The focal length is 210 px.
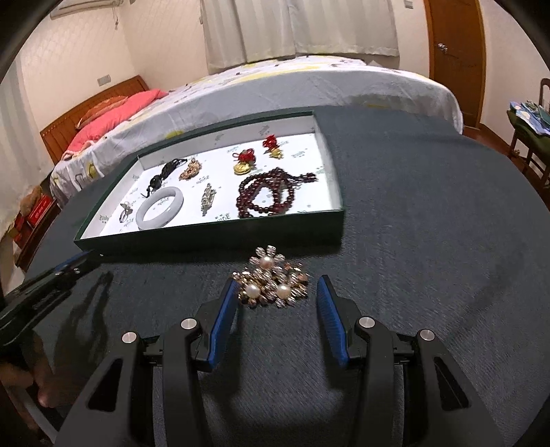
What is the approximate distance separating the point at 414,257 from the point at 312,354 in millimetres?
100

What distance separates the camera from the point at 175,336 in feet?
0.219

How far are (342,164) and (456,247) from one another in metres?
0.152

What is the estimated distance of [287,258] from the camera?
0.155 metres

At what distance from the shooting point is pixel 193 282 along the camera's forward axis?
15.5 centimetres

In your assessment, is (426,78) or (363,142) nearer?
(363,142)

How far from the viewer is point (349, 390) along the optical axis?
0.087m

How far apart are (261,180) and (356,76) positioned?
0.416m

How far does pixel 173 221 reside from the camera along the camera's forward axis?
0.209m

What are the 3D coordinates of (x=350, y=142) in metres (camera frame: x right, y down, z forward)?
(0.100, -0.121, 0.260)

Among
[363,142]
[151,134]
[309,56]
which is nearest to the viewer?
[363,142]

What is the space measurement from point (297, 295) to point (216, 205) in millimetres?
129

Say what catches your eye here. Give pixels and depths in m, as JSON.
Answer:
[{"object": "tray", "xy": [212, 241], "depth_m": 0.156}, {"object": "round dark table", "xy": [430, 224], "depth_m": 0.148}, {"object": "gold pearl-cluster brooch", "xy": [271, 280], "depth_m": 0.131}]

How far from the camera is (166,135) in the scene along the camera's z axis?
0.545 meters

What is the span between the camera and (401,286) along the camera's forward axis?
4.77 inches

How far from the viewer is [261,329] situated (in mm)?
123

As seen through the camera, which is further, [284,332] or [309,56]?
[309,56]

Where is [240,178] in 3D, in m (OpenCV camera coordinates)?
(-0.042, -0.060, 0.236)
